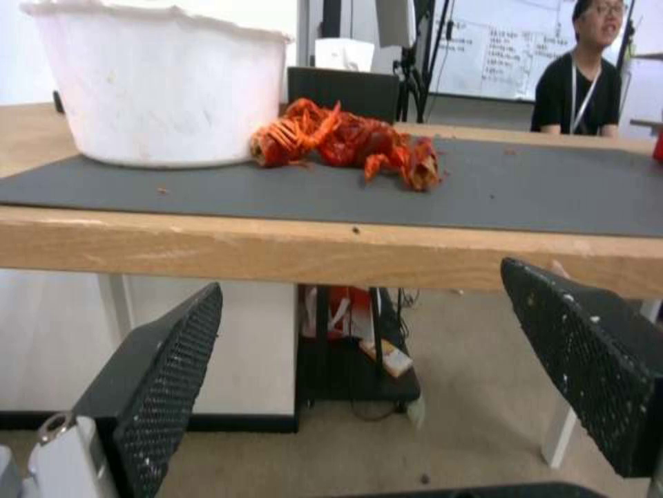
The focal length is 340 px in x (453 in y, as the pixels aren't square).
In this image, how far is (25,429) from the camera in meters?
1.09

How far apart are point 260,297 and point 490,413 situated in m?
0.89

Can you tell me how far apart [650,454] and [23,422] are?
1.51 metres

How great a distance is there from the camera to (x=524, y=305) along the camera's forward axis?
0.11 metres

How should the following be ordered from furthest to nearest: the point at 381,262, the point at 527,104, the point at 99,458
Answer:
1. the point at 527,104
2. the point at 381,262
3. the point at 99,458

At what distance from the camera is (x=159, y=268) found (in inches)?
7.95

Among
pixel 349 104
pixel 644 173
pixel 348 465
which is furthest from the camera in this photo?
pixel 348 465

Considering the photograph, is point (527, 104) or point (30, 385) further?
point (527, 104)

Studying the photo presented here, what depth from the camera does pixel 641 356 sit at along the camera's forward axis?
0.07 m

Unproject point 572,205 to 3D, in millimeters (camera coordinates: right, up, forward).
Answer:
(194, 30, 263)

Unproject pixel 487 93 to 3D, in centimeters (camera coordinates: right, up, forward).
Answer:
(121.6, 93.5, 253.8)

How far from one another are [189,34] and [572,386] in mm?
275

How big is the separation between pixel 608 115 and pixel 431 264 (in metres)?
2.13

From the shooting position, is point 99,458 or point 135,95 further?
point 135,95

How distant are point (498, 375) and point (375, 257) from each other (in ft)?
4.61

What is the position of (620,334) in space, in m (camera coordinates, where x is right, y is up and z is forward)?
(0.065, -0.013, 0.074)

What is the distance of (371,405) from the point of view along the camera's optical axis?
1.22 meters

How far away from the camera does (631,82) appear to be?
8.230ft

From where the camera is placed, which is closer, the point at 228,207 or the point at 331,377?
the point at 228,207

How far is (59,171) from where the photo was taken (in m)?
0.26

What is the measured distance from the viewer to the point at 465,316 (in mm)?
1714

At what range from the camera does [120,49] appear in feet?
0.81

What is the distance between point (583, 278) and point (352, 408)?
108.0 cm
